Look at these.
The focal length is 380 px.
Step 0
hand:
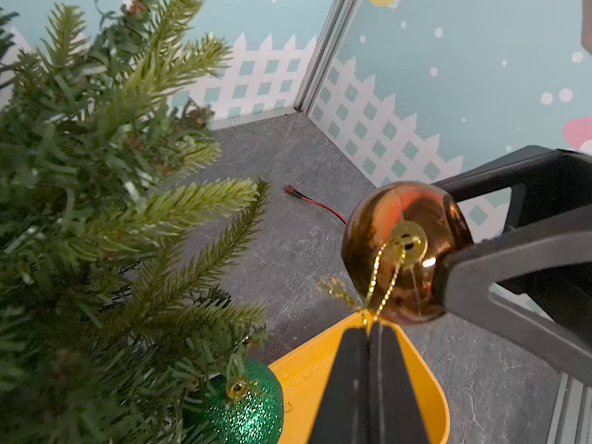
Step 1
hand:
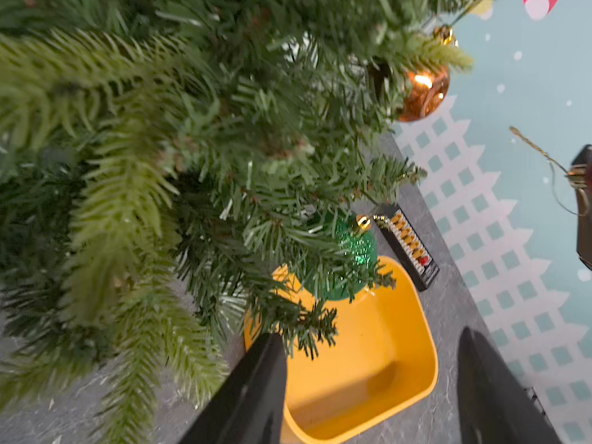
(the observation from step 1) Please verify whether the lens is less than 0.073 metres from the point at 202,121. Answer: No.
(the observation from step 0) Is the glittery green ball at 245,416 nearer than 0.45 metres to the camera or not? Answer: Yes.
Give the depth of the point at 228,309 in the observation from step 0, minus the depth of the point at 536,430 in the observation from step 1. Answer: 0.193 metres.
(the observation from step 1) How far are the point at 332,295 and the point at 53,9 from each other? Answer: 0.166 metres.
